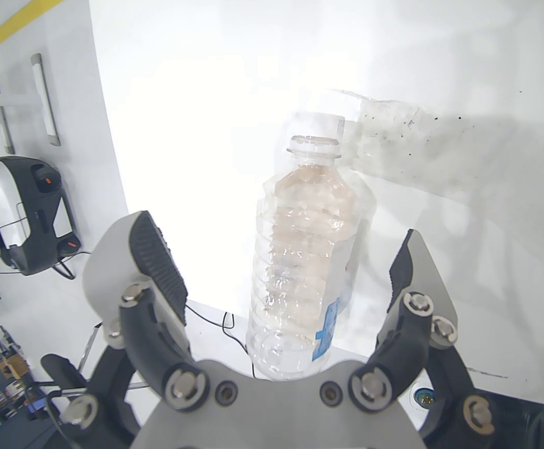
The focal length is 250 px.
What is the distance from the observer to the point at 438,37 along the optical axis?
4.78 inches

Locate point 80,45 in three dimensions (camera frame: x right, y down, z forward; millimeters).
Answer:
(-888, -823, 1077)

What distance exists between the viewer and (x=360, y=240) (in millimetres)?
179

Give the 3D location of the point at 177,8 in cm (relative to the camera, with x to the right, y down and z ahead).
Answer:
(-7.3, -16.6, 18.1)

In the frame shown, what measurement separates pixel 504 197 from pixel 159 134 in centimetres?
26.9

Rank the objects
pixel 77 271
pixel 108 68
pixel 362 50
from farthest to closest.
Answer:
1. pixel 77 271
2. pixel 108 68
3. pixel 362 50

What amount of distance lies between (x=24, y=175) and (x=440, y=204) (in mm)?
1867

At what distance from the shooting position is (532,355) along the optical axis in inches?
5.91

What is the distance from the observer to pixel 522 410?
1.603 feet

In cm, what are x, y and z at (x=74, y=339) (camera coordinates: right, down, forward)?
(-173.1, 100.7, 213.2)

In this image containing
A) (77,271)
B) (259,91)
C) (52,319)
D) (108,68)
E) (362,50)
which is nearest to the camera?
(362,50)

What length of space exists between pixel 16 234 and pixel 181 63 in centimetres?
171.5

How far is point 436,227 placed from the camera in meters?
0.15

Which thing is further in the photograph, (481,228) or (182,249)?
(182,249)

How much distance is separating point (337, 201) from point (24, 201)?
5.870 feet

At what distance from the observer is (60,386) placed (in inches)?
48.63

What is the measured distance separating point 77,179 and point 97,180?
17.3cm

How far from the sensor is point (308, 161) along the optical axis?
17.7 centimetres

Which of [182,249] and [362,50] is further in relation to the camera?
[182,249]

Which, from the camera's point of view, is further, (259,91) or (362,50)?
(259,91)

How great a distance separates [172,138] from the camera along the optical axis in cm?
22.6

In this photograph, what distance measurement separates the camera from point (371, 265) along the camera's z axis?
0.18 m

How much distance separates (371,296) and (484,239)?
0.09 metres
